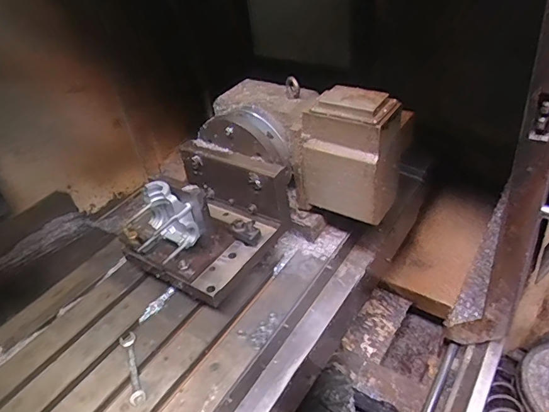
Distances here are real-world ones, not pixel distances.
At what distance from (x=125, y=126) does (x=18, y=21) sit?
70.1 centimetres

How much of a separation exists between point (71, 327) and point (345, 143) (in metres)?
0.793

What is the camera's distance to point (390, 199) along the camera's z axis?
110.3 centimetres

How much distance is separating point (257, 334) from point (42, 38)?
1490 mm

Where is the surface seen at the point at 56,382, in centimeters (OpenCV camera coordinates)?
(-48.6, 39.2, 97.3)

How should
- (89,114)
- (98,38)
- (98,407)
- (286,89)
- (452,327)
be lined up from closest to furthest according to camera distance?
(98,407) → (452,327) → (286,89) → (98,38) → (89,114)

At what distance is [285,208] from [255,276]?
0.200 metres

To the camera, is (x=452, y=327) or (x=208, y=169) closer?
(x=452, y=327)

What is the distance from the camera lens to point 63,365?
3.280ft

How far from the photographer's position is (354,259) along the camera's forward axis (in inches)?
49.81

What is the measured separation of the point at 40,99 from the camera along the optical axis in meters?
1.822

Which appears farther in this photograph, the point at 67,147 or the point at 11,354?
the point at 67,147

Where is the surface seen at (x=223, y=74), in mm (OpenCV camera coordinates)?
(-227, -590, 1952)

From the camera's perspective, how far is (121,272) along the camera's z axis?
3.939 feet

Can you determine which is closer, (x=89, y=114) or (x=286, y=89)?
(x=286, y=89)

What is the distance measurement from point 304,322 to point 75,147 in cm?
147.8

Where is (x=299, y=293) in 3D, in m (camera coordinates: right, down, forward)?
(0.061, 0.215, 1.071)

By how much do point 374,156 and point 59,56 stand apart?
1467mm

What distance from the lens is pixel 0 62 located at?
165.5 cm

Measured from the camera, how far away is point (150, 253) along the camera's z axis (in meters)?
1.036

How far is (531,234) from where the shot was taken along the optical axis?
0.806 metres

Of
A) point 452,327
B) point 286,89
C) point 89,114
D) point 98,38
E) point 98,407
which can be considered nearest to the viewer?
point 98,407

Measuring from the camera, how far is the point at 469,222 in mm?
1742
